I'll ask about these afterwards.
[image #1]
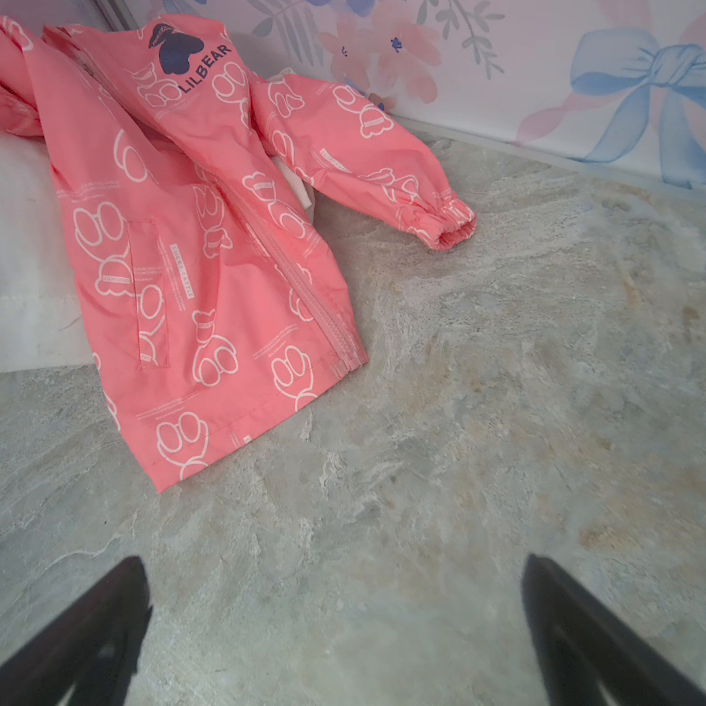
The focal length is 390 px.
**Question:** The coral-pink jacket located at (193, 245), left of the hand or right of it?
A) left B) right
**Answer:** A

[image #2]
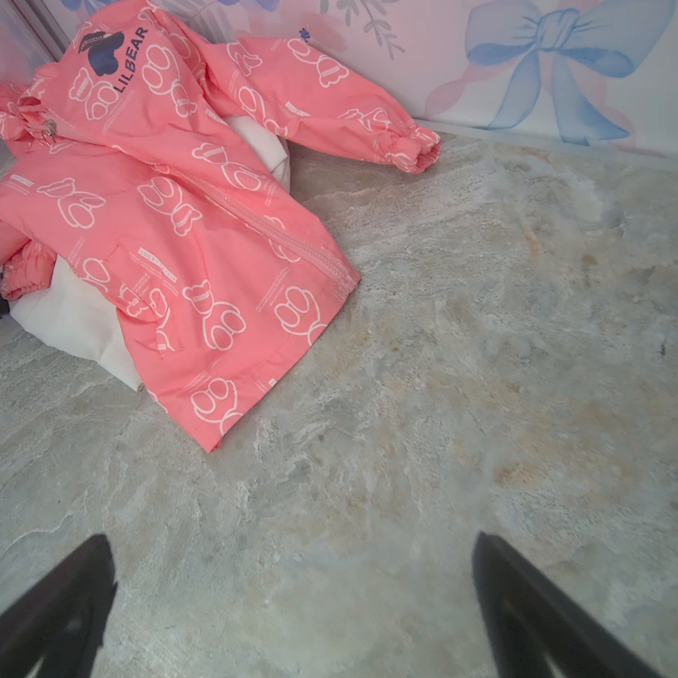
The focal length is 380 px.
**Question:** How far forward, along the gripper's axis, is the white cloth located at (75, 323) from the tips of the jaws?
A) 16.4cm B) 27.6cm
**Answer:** B

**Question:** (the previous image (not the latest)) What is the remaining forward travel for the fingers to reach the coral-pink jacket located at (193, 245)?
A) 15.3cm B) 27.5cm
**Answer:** B

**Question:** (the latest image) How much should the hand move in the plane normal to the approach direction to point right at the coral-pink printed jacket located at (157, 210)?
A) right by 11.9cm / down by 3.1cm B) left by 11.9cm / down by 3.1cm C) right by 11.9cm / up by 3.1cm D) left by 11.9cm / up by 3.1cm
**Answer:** D

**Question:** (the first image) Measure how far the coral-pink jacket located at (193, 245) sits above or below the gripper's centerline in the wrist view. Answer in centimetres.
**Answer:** Up by 1.4cm

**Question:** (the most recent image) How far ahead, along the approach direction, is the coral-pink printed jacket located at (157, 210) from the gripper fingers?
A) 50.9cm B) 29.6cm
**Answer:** B

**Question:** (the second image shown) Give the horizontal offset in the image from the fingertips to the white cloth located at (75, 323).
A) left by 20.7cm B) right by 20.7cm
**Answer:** A

